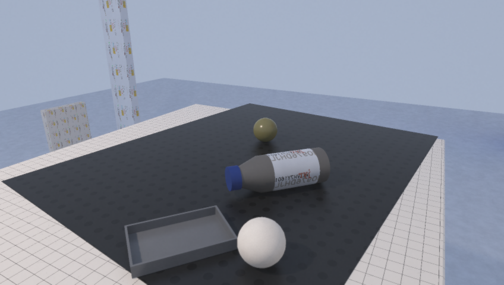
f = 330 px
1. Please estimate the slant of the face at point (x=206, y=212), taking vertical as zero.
1 deg.
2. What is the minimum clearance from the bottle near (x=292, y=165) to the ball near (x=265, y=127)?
12.4 centimeters.
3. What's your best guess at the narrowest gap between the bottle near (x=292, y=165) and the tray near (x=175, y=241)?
3.3 centimeters.
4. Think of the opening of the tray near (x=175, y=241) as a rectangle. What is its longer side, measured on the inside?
9.2 centimeters.
